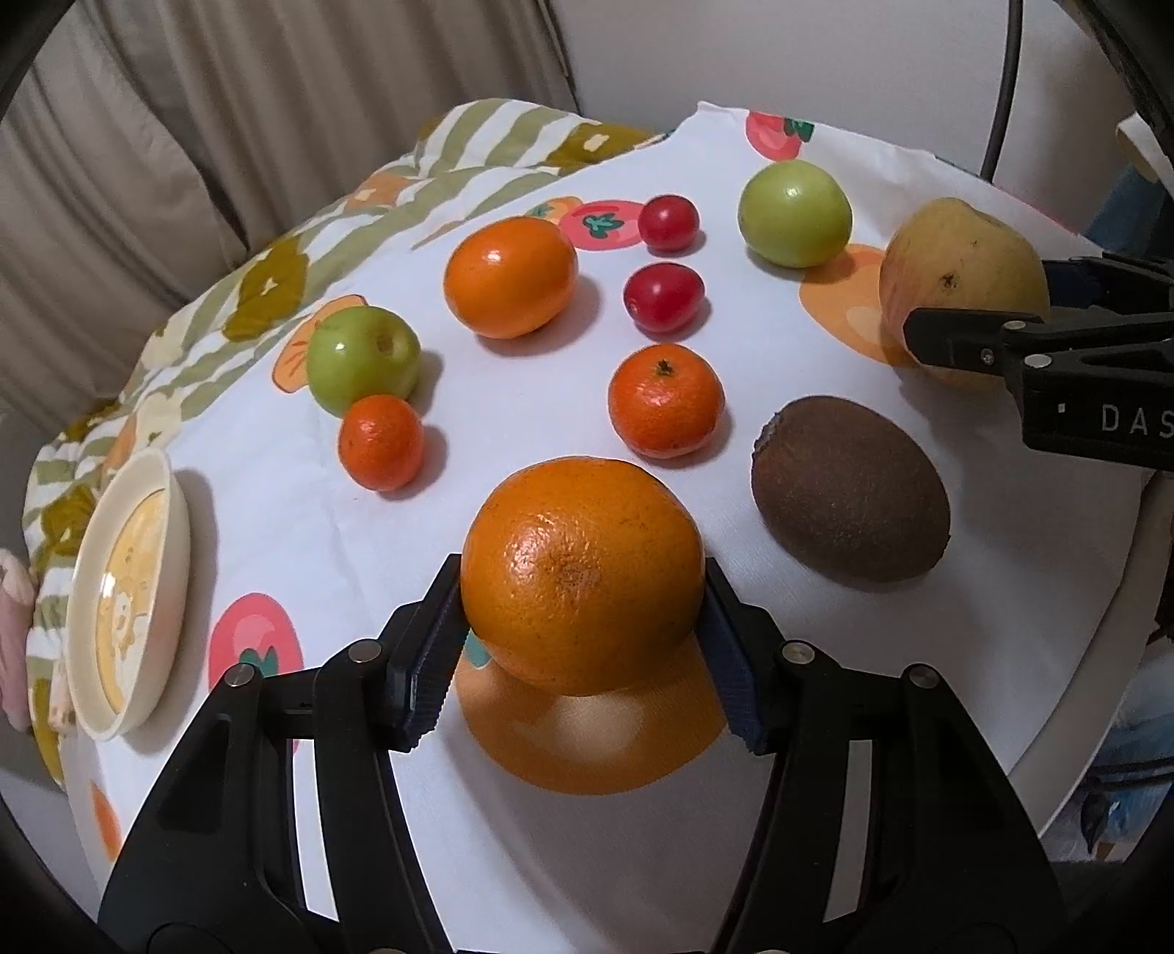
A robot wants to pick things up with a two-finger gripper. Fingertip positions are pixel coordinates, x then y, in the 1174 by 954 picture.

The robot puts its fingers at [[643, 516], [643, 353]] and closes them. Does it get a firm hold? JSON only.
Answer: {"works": true}

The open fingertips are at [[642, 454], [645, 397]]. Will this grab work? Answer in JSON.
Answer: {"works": false, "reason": "too_narrow"}

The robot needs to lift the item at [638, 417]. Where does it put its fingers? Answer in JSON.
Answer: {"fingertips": [[572, 487], [744, 362]]}

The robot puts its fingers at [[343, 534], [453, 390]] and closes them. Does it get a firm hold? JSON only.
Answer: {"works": true}

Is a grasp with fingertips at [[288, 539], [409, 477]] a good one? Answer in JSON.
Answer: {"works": false, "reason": "finger_hits_object"}

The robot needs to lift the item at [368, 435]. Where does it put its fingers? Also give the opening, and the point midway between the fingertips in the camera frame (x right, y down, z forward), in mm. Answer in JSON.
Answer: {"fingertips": [[348, 510], [445, 406]], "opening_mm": 58, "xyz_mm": [-74, 3, 168]}

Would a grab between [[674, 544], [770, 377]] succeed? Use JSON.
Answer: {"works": false, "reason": "slips"}

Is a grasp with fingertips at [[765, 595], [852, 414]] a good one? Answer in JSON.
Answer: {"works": true}

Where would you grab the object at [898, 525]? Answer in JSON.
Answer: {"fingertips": [[734, 451], [933, 601]]}

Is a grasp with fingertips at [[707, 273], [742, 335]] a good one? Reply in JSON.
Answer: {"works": false, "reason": "slips"}

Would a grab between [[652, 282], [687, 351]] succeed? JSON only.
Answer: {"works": true}

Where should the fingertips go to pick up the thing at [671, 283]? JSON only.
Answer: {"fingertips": [[602, 314], [732, 305]]}

